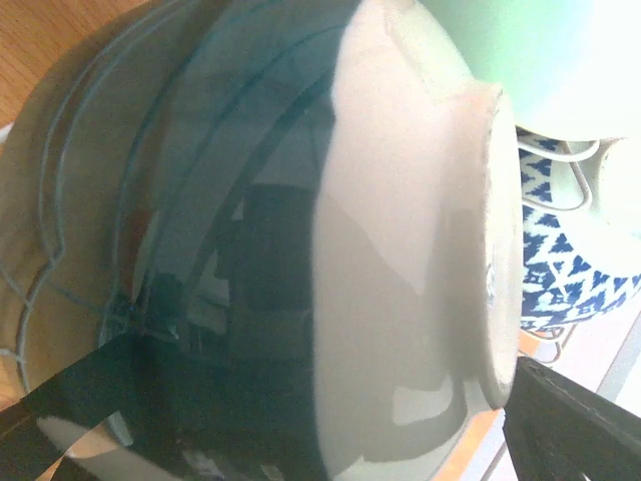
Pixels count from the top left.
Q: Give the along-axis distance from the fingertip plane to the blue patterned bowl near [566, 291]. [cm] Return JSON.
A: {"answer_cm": 7.1}
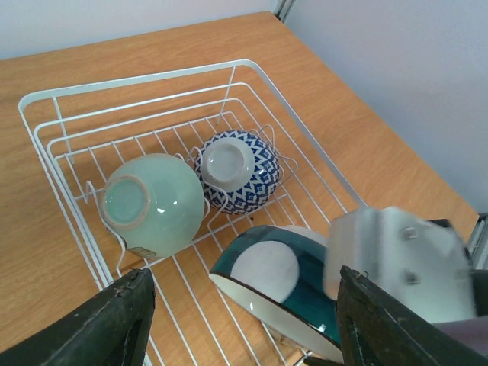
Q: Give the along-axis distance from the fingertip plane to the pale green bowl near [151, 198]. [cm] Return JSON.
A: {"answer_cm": 17.6}
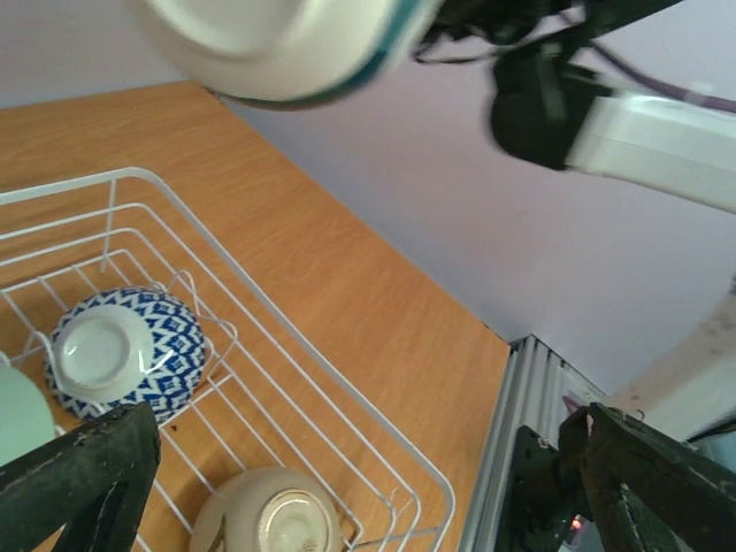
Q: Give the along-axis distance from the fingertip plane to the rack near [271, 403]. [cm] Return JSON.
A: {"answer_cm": 28.1}
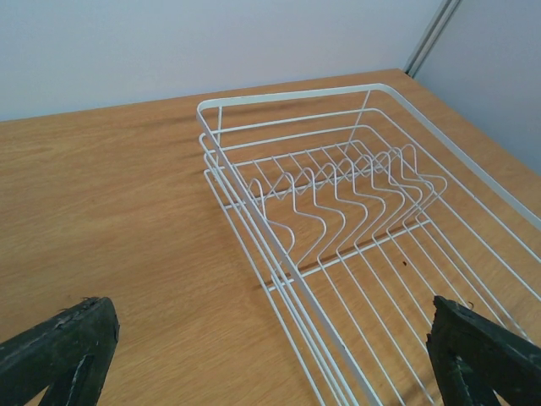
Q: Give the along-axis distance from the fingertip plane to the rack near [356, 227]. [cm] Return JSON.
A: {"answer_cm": 32.1}
